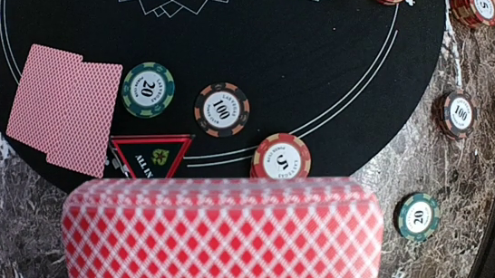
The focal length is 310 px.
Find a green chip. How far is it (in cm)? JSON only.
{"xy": [148, 91], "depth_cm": 22.4}
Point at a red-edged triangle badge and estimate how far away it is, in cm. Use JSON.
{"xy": [145, 157], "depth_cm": 22.9}
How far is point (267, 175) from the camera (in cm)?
21.1
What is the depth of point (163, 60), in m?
0.233
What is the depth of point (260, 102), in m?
0.225
